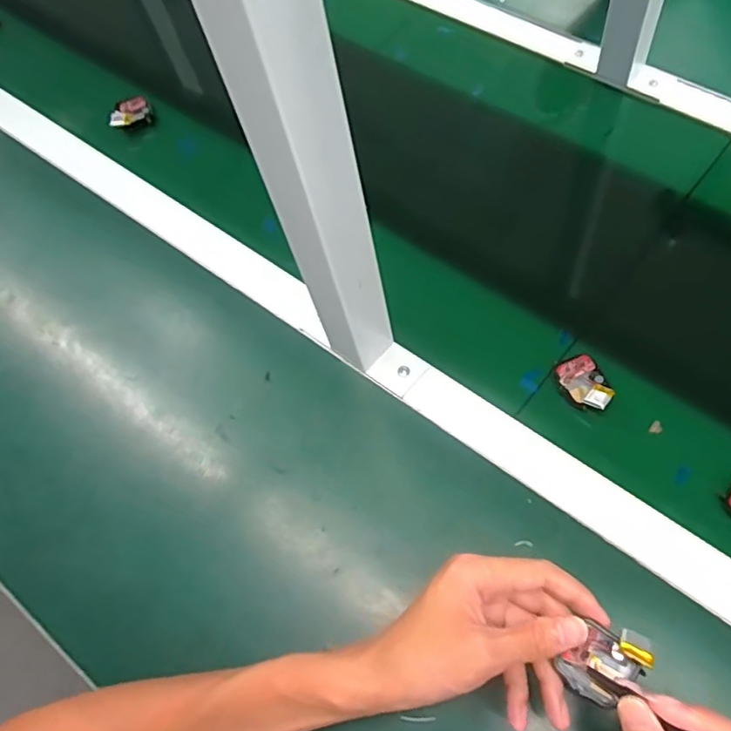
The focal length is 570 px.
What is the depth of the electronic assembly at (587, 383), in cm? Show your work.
Edges: (566, 358), (601, 412)
Physical size ≈ 5.2 cm
Size in pixels = √((601 - 566)² + (412 - 358)²) = 64 px
Depth = focal length · physical size / size in pixels = 570 · 5.2 / 64 = 46.3 cm
